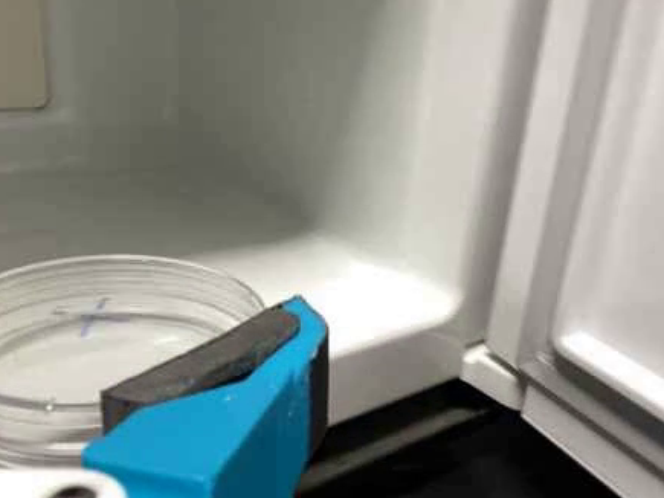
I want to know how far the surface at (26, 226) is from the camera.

13.7 in.

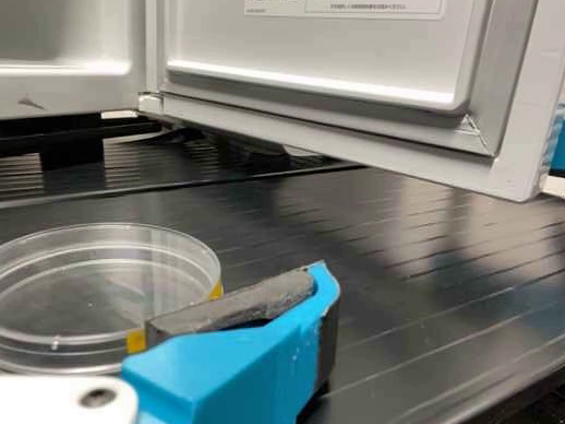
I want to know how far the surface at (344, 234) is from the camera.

11.6 in.

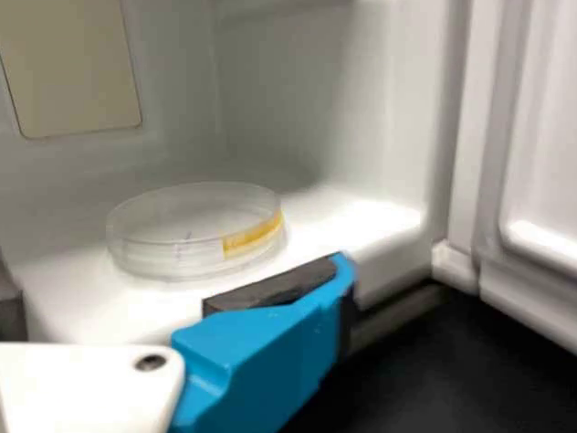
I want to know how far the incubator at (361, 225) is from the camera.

9.6 in.

